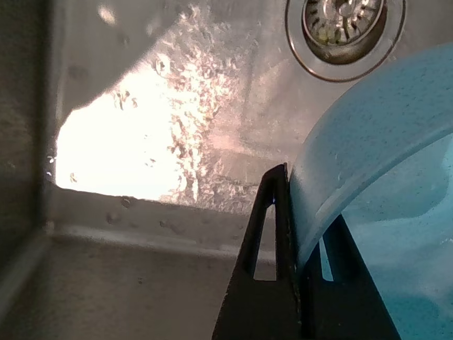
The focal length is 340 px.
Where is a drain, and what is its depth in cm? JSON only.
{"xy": [342, 30], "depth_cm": 30.6}
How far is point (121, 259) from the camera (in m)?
0.325
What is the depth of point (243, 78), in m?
0.315
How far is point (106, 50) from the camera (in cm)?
28.6
